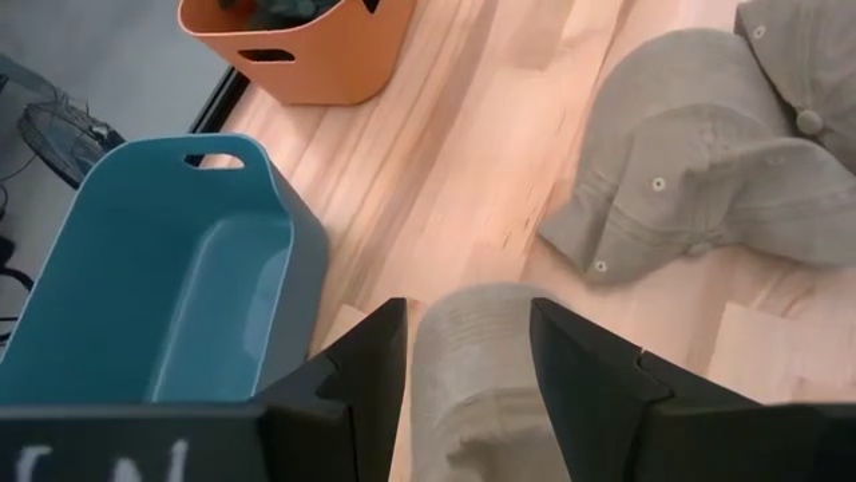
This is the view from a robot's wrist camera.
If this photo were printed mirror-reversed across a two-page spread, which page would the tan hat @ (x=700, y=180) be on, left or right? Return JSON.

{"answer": "left"}

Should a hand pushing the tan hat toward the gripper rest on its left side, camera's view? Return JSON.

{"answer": "no"}

